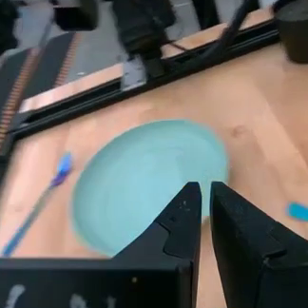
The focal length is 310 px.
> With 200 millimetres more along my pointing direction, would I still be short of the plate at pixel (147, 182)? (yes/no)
Yes
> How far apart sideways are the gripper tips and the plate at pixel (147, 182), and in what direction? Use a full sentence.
Measured sideways from the fingers, the position of the plate at pixel (147, 182) is 5.8 centimetres to the left.
